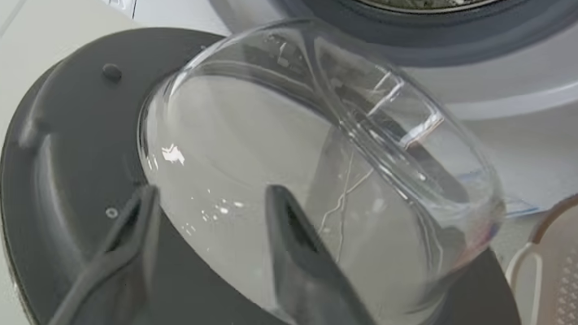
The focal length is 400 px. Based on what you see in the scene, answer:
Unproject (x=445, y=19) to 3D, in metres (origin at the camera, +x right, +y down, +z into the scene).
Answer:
(0.183, -0.172, 0.535)

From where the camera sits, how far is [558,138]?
55.2 cm

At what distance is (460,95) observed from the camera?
55.4 cm

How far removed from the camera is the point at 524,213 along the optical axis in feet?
2.395

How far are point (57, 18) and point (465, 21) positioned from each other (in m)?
1.294

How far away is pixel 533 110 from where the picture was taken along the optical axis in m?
0.523

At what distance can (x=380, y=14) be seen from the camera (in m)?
0.546

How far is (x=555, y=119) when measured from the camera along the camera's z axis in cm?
52.4

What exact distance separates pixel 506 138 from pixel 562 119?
0.066 meters

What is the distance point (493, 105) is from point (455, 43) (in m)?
0.098

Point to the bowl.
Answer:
[306,164]

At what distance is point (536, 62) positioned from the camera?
484 millimetres

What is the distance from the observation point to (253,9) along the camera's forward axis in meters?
0.523

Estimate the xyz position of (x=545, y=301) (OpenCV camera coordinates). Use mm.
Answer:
(296, 163, 526)
